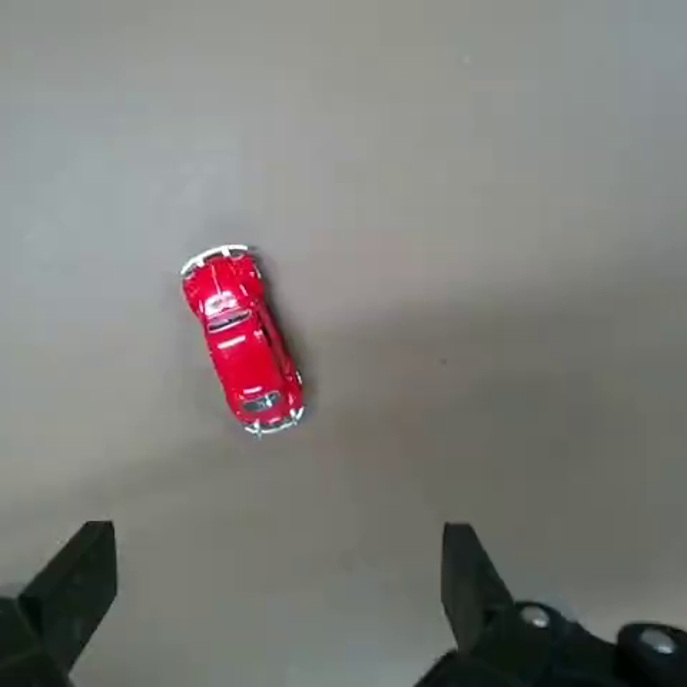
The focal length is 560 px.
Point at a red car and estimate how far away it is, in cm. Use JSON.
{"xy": [221, 279], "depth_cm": 32.3}
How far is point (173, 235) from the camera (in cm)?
34.1
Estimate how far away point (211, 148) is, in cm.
33.1
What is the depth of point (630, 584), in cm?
37.5
